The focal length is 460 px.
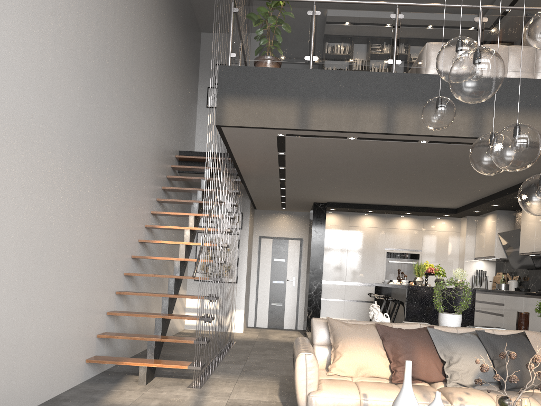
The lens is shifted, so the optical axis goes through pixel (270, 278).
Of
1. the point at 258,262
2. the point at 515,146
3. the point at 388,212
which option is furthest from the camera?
the point at 258,262

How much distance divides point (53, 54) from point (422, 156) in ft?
12.7

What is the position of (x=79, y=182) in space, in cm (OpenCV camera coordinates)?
(-178, -90, 432)

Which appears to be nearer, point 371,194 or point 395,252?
point 371,194

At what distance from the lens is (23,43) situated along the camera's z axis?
3.31m

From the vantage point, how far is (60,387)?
4.17 metres

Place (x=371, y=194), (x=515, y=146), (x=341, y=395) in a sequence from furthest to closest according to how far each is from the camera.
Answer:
1. (x=371, y=194)
2. (x=341, y=395)
3. (x=515, y=146)

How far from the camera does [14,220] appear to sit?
3328 mm

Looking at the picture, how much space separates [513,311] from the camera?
22.7 ft

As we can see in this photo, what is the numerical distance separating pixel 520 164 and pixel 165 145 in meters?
5.80

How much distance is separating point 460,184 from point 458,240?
2828mm

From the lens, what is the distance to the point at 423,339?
3855 millimetres

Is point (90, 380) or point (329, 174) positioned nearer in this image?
point (90, 380)

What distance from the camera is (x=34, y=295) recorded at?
3.65m

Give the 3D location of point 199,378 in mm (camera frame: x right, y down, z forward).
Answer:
(-732, 1033, 4761)

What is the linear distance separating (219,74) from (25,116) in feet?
6.50

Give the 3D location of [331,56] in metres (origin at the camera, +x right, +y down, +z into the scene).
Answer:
(0.62, -2.24, 4.67)

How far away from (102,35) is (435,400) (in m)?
4.54

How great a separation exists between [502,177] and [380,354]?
12.3 feet

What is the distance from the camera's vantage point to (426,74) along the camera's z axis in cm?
456

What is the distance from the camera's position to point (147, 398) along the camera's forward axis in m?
4.18

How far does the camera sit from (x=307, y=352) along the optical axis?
135 inches

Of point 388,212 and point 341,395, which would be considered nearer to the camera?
point 341,395
